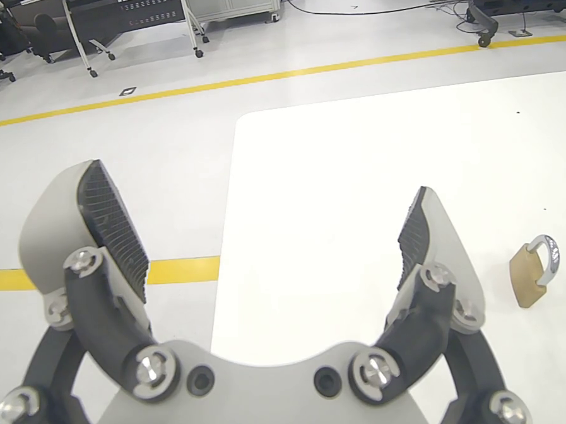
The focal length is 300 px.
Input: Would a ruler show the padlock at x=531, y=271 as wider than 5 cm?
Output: no
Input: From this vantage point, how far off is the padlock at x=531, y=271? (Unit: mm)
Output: 235 mm
